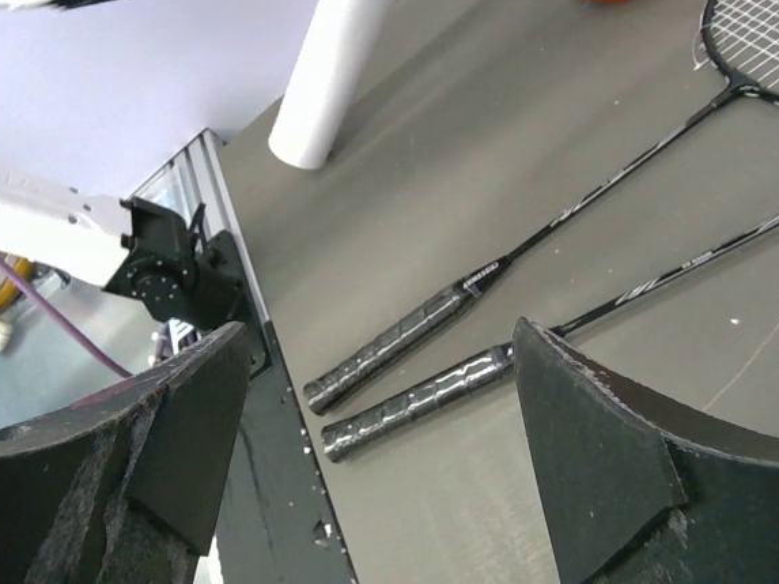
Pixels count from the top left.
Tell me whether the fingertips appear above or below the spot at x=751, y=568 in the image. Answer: above
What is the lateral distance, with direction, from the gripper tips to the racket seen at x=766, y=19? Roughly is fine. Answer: right: 29 centimetres
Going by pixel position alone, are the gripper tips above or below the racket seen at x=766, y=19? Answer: below
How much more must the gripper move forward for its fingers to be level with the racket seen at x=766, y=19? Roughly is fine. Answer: 32 centimetres
